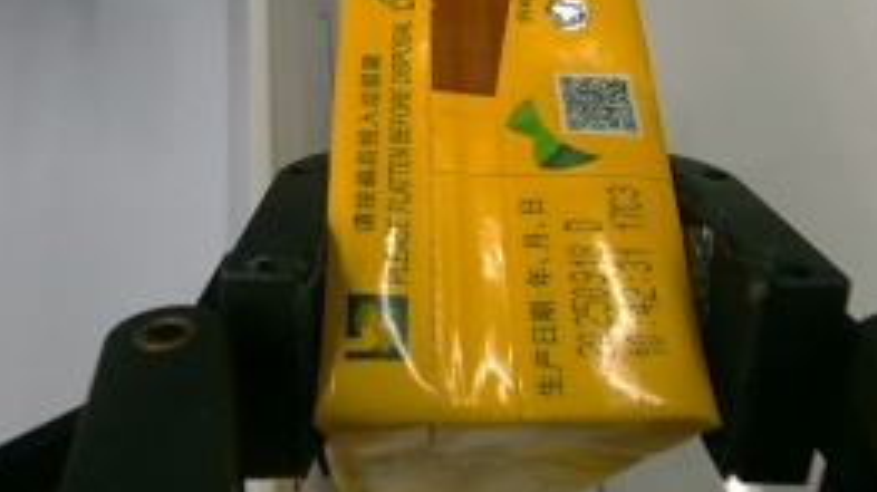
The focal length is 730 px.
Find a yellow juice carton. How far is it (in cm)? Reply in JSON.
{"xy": [513, 379], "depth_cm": 7.3}
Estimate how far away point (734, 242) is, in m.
0.075
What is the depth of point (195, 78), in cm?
22.5
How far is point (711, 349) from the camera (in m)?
0.079
